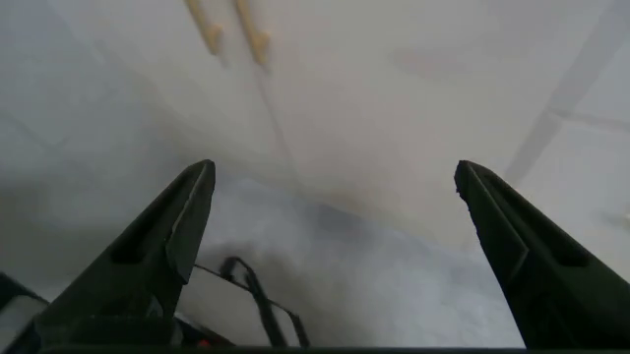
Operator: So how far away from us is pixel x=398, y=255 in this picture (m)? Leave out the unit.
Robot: 0.795
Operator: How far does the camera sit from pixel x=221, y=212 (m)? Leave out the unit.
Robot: 0.940
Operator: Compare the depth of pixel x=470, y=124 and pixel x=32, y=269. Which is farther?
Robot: pixel x=32, y=269
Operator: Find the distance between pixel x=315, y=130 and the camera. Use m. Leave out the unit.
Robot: 0.630
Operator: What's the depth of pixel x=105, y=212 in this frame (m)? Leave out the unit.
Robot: 0.851
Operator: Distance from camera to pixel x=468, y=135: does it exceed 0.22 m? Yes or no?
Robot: Yes
